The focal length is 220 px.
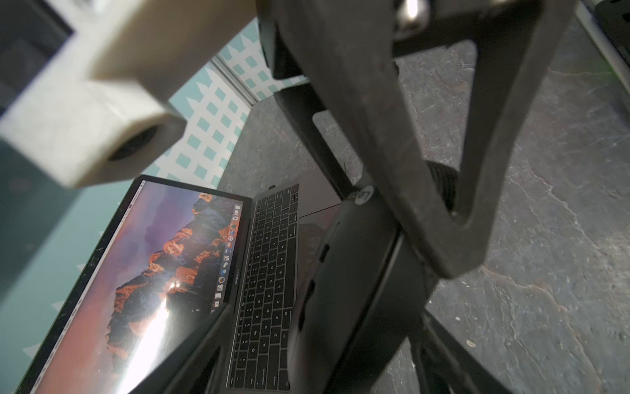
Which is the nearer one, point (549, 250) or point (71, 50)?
point (71, 50)

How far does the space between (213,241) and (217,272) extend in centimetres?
5.1

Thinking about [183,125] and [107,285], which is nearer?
[183,125]

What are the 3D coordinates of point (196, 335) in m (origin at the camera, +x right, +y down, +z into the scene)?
(-0.041, 0.045, 0.073)

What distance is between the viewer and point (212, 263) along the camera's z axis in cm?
37.1

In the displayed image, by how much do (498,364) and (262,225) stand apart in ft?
1.141

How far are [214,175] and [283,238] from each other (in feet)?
1.294

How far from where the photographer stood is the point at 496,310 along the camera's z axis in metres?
0.195

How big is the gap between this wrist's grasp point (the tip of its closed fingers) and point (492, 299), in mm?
195

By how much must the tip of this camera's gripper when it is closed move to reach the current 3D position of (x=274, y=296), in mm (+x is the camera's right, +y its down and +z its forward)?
(-64, 93, 225)

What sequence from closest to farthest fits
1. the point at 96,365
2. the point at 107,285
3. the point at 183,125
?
the point at 183,125 < the point at 96,365 < the point at 107,285

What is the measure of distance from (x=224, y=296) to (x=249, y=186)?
232mm

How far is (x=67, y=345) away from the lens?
0.260 m

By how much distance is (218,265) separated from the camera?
0.375m

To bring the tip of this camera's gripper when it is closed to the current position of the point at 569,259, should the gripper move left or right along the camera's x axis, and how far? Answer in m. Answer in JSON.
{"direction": "right", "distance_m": 0.214}

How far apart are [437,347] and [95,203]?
598 millimetres

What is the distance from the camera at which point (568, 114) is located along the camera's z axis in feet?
0.780

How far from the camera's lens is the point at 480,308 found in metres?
0.201

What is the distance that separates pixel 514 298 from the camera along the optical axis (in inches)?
7.59

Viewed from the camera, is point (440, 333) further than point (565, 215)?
No

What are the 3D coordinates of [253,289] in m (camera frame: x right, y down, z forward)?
(-0.101, 0.144, 0.346)

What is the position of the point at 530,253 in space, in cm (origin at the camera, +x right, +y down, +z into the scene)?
(19.5, 5.3, 20.1)

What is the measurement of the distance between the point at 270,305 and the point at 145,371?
16.6cm

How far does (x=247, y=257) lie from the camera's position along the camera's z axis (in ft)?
1.275

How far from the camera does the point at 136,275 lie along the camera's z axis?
12.69 inches

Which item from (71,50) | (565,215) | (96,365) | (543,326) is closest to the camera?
(71,50)

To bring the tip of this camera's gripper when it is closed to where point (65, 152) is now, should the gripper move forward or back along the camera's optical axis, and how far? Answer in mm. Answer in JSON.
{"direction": "back", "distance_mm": 42}
